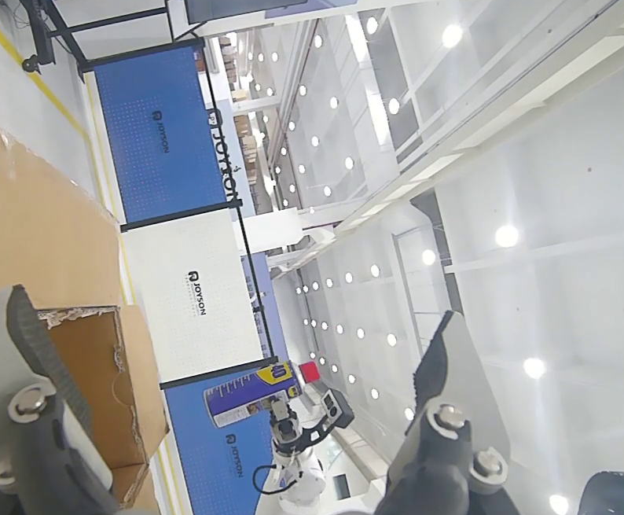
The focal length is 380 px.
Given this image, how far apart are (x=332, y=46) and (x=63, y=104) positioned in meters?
4.829

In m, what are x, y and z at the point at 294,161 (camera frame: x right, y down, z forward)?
(-0.336, -1.739, 7.099)

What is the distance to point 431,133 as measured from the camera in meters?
5.396

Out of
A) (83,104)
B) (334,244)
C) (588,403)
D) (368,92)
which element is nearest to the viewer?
(83,104)

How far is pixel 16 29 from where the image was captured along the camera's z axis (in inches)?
78.49

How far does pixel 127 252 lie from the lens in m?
3.056

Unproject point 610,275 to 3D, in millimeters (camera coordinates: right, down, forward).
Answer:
(3207, 202, 4450)

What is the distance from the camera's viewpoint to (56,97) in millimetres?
2428

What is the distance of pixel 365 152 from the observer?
20.173ft

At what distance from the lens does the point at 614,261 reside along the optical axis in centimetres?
444.6

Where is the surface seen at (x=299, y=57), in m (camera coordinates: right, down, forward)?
(-0.207, -3.179, 6.323)

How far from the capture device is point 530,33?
4524 millimetres

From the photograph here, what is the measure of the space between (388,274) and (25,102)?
5.760m

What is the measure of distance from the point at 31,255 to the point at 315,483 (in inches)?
25.82

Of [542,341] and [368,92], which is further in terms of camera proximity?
[368,92]

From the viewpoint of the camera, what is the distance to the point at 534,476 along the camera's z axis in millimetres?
4739

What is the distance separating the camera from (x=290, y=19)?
344.0 centimetres

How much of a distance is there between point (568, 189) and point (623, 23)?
166.5 cm

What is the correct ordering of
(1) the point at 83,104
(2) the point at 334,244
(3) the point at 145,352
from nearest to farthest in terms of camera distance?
(3) the point at 145,352 → (1) the point at 83,104 → (2) the point at 334,244

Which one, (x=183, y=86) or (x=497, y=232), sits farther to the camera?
(x=497, y=232)

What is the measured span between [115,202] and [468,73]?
14.084ft

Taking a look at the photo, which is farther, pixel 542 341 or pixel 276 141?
pixel 276 141

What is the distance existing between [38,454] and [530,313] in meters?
5.516
